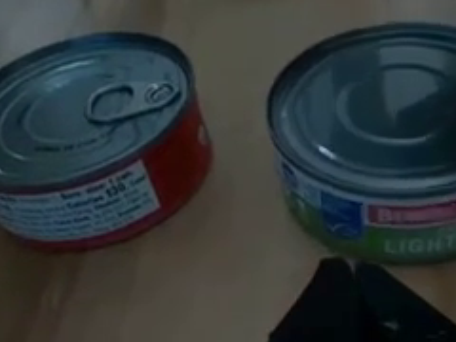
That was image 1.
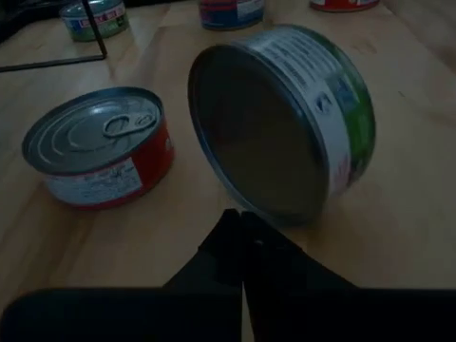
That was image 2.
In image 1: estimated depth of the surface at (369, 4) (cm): 30
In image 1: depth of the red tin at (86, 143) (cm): 21
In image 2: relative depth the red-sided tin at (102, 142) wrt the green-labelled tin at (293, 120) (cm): 7
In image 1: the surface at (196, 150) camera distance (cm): 22
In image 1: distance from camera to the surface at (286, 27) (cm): 29
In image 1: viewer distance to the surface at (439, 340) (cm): 7
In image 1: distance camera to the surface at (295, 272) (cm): 19
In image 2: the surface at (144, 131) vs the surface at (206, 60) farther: surface at (144, 131)
